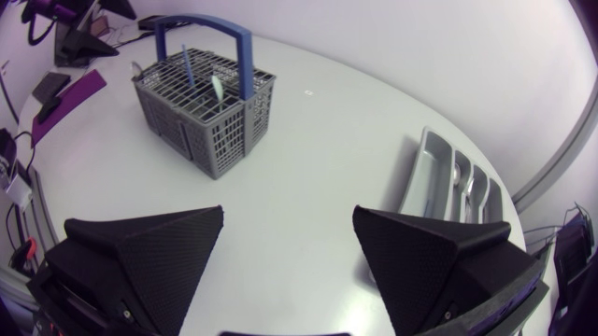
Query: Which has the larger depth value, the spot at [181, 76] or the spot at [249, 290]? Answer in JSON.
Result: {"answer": "spot at [181, 76]"}
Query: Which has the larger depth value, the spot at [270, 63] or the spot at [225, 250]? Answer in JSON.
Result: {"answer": "spot at [270, 63]"}
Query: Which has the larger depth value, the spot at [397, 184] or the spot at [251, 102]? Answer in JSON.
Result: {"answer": "spot at [397, 184]"}
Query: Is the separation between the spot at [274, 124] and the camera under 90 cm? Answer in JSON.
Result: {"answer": true}
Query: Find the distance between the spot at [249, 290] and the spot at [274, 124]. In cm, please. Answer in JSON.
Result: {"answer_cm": 30.1}
